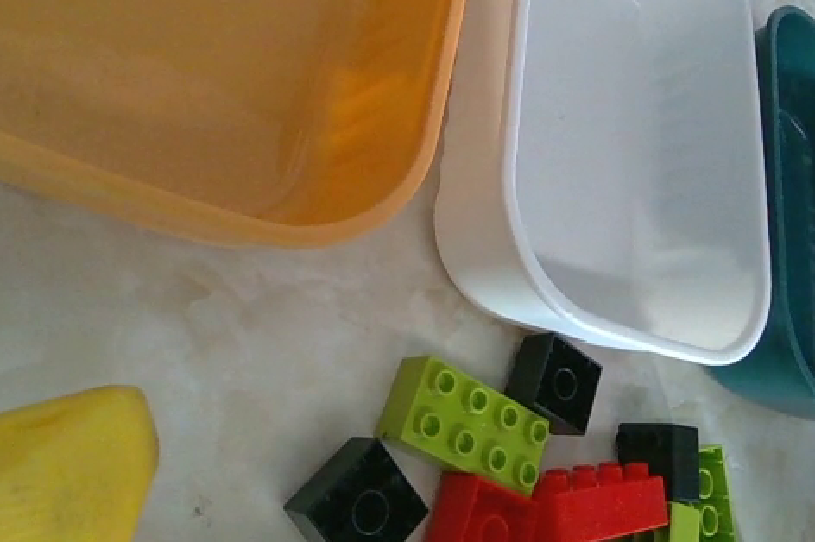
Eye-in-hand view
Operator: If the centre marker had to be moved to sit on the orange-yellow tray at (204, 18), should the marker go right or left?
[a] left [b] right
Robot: [a]
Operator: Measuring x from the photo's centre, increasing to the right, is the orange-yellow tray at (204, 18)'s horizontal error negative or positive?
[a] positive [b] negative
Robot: [b]
